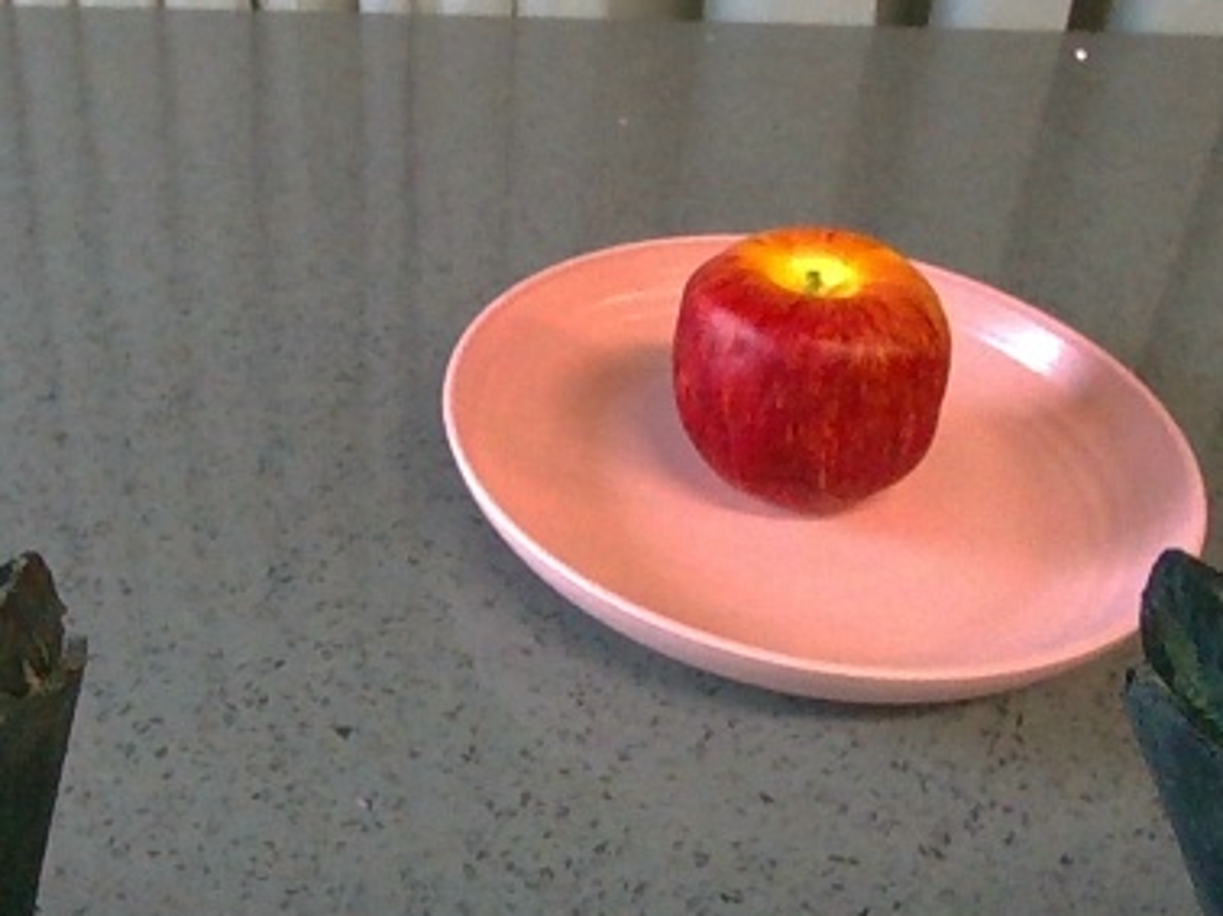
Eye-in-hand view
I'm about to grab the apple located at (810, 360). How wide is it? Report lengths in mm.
69 millimeters.

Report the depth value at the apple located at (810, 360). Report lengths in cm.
31.0 centimeters.

